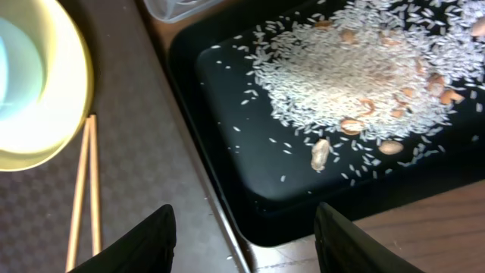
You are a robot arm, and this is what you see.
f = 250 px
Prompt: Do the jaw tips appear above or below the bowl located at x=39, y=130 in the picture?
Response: Below

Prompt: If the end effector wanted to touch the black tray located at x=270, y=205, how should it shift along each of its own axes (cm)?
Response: 2.8 cm to the right, 8.6 cm down and 11.4 cm forward

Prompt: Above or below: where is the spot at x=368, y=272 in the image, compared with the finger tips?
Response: Below

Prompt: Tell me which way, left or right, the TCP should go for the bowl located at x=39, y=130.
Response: Left

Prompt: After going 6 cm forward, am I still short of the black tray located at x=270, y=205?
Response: Yes

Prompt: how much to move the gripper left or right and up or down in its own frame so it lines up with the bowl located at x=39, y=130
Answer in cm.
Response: 20.9 cm to the left and 2.9 cm down

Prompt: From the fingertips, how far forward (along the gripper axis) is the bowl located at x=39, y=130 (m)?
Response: 0.159 m

